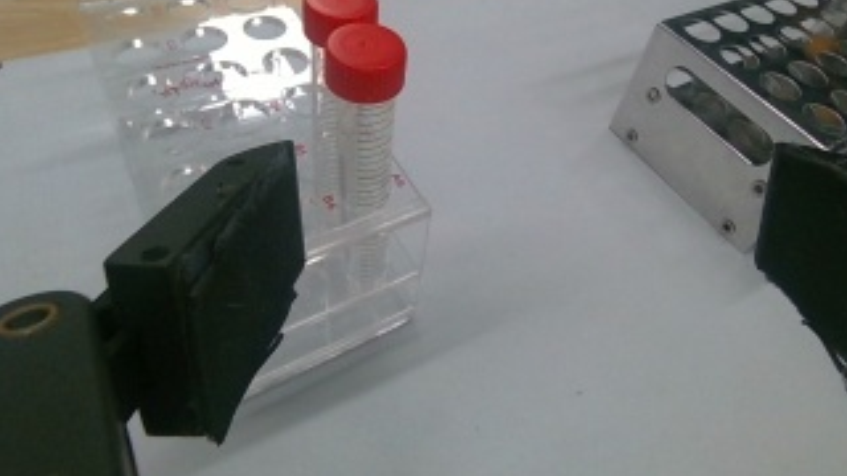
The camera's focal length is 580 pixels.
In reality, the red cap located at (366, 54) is 19mm wide.
